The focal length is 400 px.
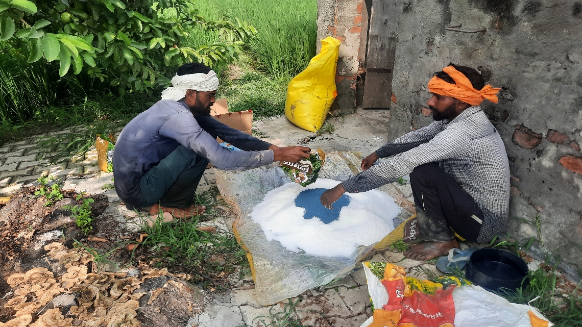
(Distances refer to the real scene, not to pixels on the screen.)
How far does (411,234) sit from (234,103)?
318 cm

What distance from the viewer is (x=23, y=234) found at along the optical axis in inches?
103

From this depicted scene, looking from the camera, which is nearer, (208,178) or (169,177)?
(169,177)

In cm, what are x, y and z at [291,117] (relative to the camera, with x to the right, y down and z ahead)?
(1, -53, 452)

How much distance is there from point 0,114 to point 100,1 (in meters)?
2.43

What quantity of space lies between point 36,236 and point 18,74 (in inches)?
109

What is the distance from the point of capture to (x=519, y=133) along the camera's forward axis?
90.4 inches

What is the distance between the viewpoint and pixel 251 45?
6.35 meters

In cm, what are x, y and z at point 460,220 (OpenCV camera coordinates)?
(98, 33, 230)

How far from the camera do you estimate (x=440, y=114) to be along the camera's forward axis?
2333 millimetres

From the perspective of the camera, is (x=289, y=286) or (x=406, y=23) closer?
(x=289, y=286)

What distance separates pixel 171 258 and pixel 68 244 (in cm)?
71

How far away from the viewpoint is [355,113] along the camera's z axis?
4.91m

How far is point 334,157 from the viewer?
350 cm

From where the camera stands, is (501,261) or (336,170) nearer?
(501,261)

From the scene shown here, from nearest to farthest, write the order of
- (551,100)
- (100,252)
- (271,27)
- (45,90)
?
(551,100) < (100,252) < (45,90) < (271,27)

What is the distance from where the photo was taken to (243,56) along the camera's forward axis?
660 centimetres

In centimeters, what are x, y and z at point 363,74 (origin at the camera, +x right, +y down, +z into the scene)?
(88, -107, 480)

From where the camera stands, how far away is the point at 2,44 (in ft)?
16.0

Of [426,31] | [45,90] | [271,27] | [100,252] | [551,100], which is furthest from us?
[271,27]

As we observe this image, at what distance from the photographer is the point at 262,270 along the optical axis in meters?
2.25

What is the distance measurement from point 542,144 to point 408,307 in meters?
1.20

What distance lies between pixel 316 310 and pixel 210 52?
2.82 m
